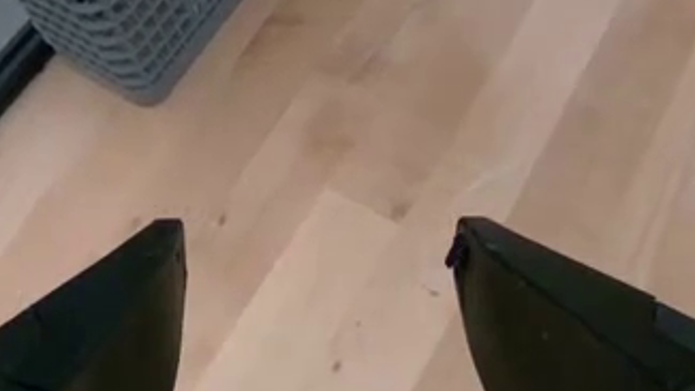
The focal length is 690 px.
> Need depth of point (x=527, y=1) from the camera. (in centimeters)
44.3 cm.
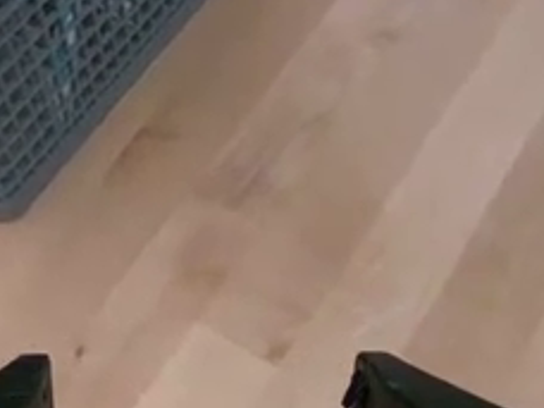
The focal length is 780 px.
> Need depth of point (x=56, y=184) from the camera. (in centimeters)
43.1 cm.
